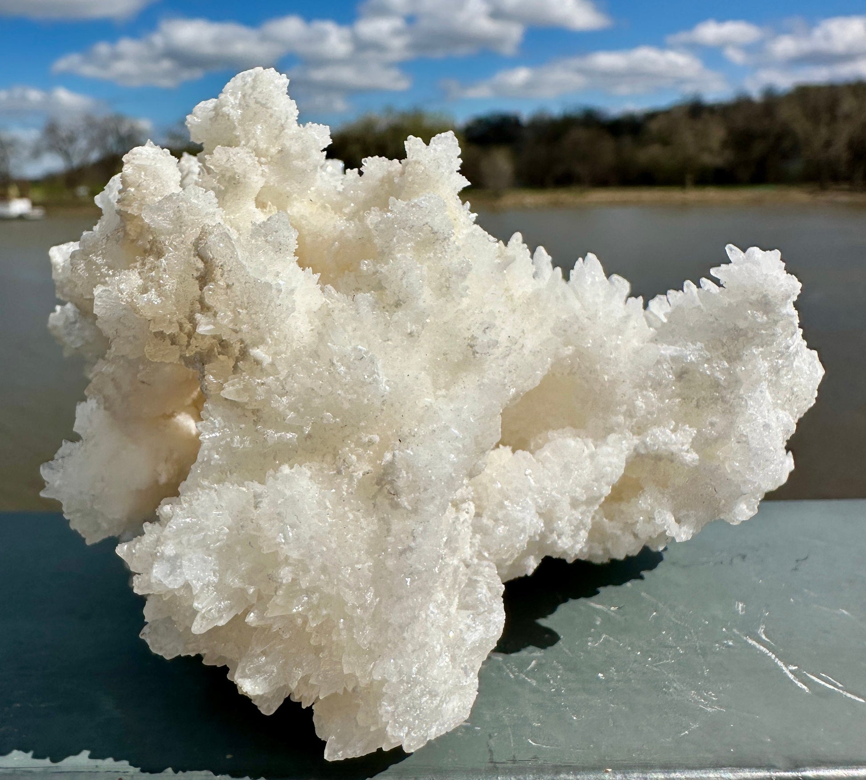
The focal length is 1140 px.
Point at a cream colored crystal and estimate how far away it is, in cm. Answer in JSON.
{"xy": [389, 414], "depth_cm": 15.5}
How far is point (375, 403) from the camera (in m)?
0.15
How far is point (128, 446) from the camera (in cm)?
17.7
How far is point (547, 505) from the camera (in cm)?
17.2
